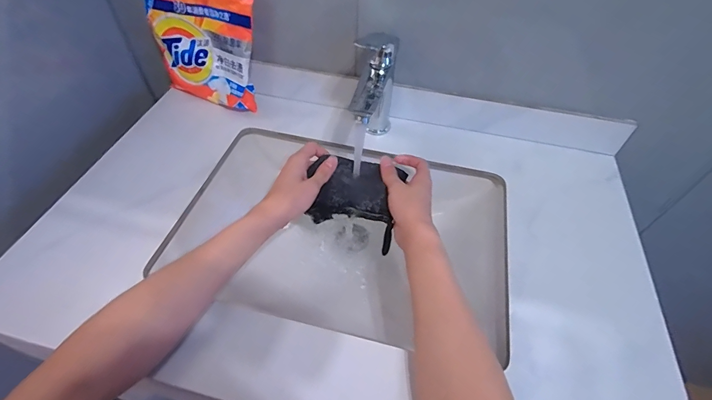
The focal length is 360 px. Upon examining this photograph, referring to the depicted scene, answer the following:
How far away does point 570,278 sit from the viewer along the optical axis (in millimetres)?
441

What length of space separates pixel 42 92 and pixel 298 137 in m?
0.40

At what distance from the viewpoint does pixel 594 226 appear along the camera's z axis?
0.48 meters

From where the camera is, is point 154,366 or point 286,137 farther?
point 286,137

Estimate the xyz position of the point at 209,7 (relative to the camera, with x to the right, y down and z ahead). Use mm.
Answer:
(-220, -290, 546)

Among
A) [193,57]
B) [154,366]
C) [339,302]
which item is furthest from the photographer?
[193,57]

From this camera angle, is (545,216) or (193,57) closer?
(545,216)

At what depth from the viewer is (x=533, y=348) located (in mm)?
404

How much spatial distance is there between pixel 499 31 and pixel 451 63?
0.09m

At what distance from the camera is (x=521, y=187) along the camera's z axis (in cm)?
54.7

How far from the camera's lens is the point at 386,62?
53.0cm

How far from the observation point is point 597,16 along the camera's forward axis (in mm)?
519

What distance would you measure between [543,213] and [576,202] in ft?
0.18

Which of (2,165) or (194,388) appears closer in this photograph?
(194,388)

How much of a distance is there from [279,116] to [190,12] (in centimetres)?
20.6

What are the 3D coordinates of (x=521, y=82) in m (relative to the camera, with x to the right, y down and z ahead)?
(0.269, -0.191, 0.590)

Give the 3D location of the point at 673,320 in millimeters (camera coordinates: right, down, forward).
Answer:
(1379, 523, 1577)

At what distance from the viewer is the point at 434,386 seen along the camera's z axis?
341 millimetres

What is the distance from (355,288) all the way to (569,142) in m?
0.43

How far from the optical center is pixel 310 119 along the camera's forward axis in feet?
2.13

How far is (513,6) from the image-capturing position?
0.55 m

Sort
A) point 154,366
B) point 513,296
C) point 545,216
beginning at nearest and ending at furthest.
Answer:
point 154,366
point 513,296
point 545,216

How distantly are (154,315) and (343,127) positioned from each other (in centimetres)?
40.3
